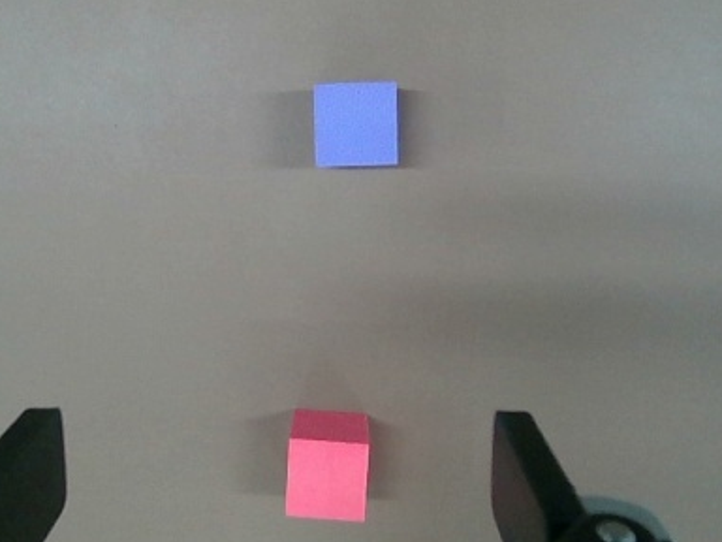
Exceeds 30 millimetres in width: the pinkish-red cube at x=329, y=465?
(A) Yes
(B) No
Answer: (A) Yes
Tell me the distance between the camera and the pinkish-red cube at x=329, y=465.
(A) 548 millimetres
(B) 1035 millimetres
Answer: (A) 548 millimetres
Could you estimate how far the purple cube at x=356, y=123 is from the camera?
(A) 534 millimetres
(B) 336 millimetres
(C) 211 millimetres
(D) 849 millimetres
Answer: (A) 534 millimetres
